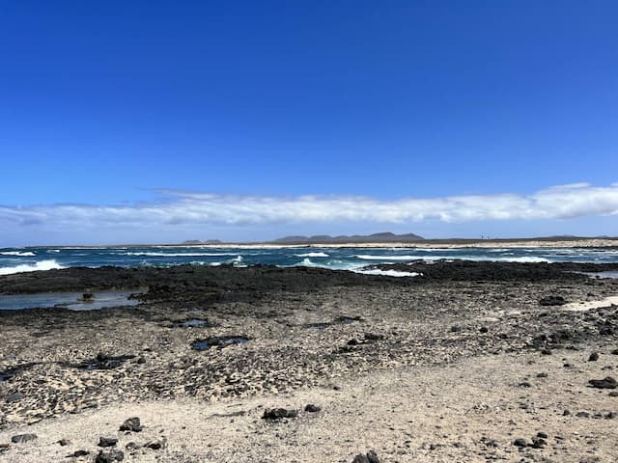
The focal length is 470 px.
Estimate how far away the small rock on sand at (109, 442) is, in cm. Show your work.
Edges: (98, 441), (117, 441)
Physical size ≈ 26.4 cm
Size in pixels = 117 - 98 = 19 px
Depth = focal length × physical size / size in pixels = 470 × 26.4 / 19 = 653.1 cm
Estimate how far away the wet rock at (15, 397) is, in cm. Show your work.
Edges: (5, 400), (24, 394)
Physical size ≈ 38.1 cm
Size in pixels = √((24 - 5)² + (400 - 394)²) = 20 px
Depth = focal length × physical size / size in pixels = 470 × 38.1 / 20 = 895.4 cm
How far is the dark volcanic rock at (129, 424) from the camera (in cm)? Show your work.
Edges: (119, 426), (143, 427)
Physical size ≈ 35.1 cm
Size in pixels = √((143 - 119)² + (427 - 426)²) = 24 px
Depth = focal length × physical size / size in pixels = 470 × 35.1 / 24 = 687.4 cm
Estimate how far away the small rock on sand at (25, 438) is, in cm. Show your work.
Edges: (10, 440), (37, 435)
Physical size ≈ 38.7 cm
Size in pixels = √((37 - 10)² + (440 - 435)²) = 27 px
Depth = focal length × physical size / size in pixels = 470 × 38.7 / 27 = 673.7 cm
